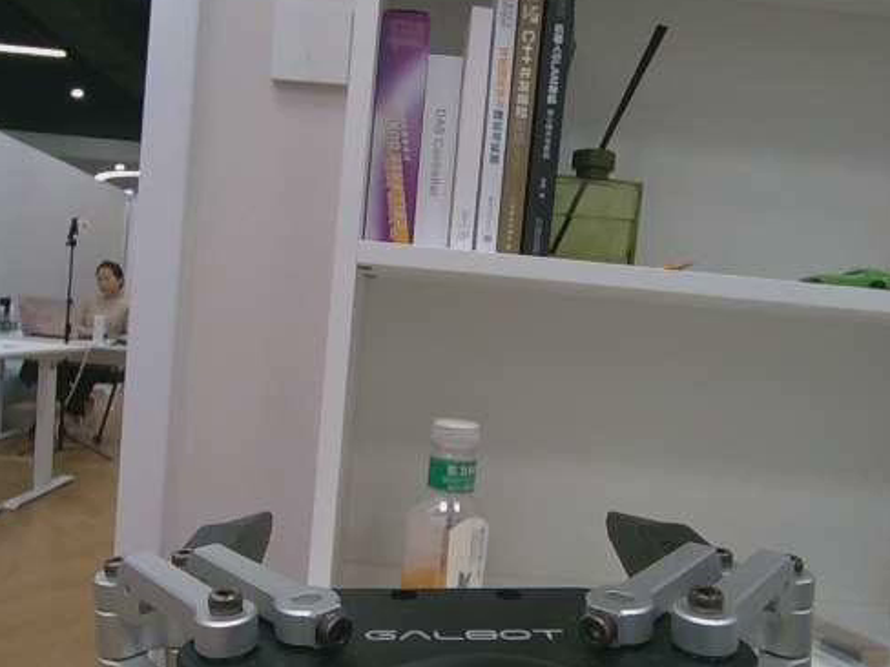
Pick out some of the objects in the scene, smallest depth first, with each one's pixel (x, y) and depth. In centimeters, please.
1. clear plastic bottle: [445, 542]; 58.9 cm
2. white book: [473, 99]; 61.0 cm
3. purple book: [405, 35]; 61.1 cm
4. white book: [444, 73]; 61.4 cm
5. green glass diffuser bottle: [597, 214]; 68.1 cm
6. laptop: [39, 316]; 417.7 cm

